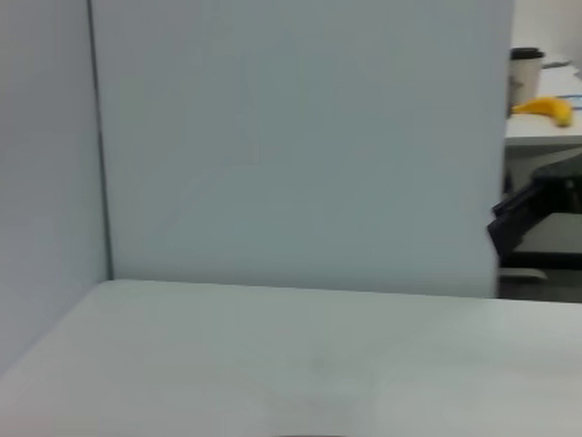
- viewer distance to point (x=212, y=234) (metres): 0.87
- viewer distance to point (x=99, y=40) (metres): 0.82
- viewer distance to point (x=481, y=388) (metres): 0.66
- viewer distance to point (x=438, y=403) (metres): 0.64
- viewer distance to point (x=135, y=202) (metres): 0.87
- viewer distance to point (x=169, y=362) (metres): 0.71
